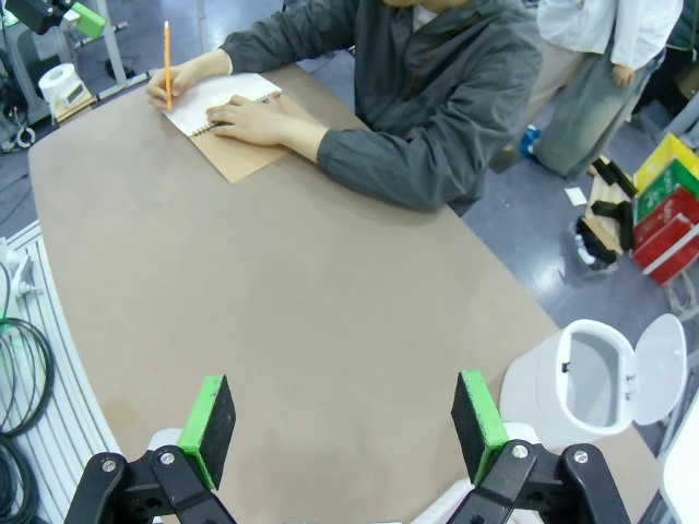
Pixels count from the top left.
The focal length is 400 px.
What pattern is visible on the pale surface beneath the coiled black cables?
Parallel lines or grooves.
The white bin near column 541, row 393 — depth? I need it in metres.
0.39 meters
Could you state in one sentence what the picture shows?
The picture shows a robotic gripper's view of a table at which a seated person holds a pencil over a notebook, with an open white container nearby.
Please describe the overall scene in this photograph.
A person in a dark grey jacket sits at a beige table, holding an orange pencil over a spiral-bound notebook. Two black gripper fingers with green pads extend from the bottom edge, and a white container with an open lid stands at the right side of the table. Behind the table, another person stands on a shiny floor near some colourful items, and coiled black cables lie on the left.
